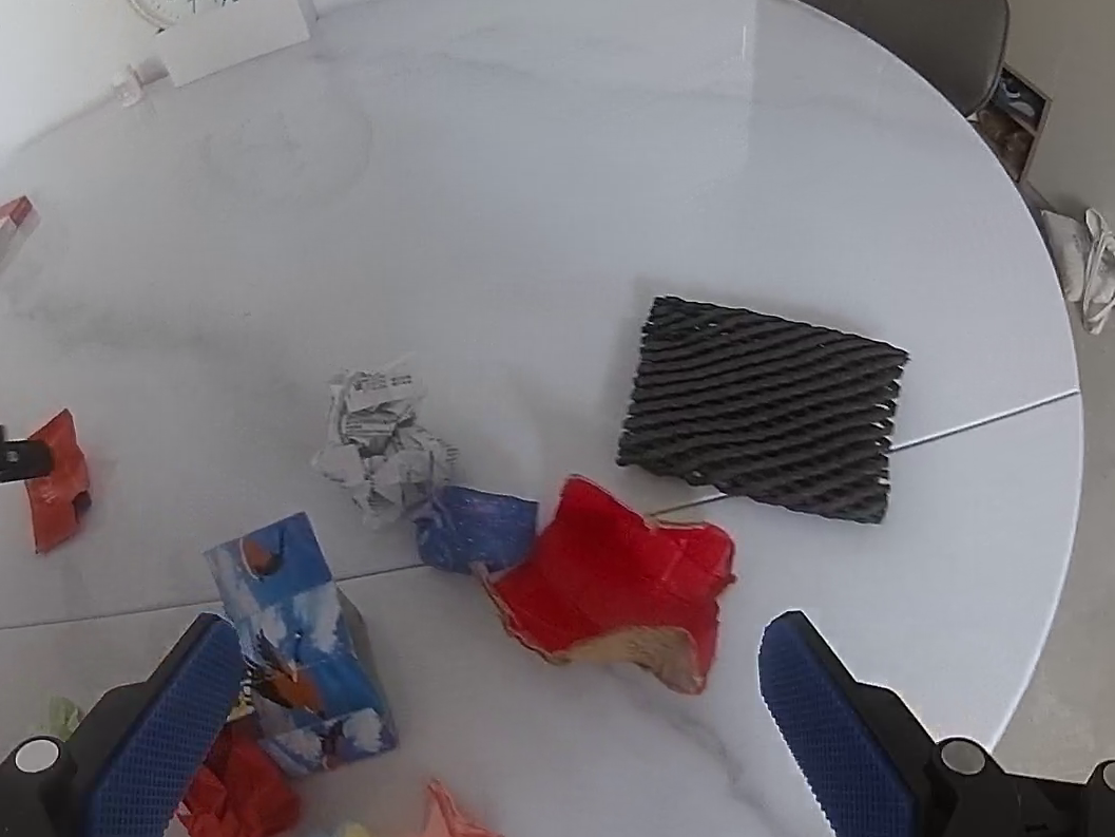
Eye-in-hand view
> In the camera image, is it false that the grey chair at (868, 7) isn't on the blue scrap at (474, 526)'s left?
no
> If the arm swaps the places of the grey chair at (868, 7) and the blue scrap at (474, 526), which way does the blue scrap at (474, 526) travel in the image, right or left?
right
> Assuming identical actual sizes, which would cover fewer pixels: the blue scrap at (474, 526) or the grey chair at (868, 7)?
the grey chair
> Suppose a radar at the camera lens pinged once. Would the echo off the grey chair at (868, 7) arrive after the echo off the blue scrap at (474, 526)?
yes
> For someone facing the lens head-on, which arm, right or left, would have to reach across their body to touch the blue carton at (307, 643)?
left
> If the camera turned away from the blue carton at (307, 643) by mistake, from which edge of the view would the blue carton at (307, 643) leave, left or right?
left
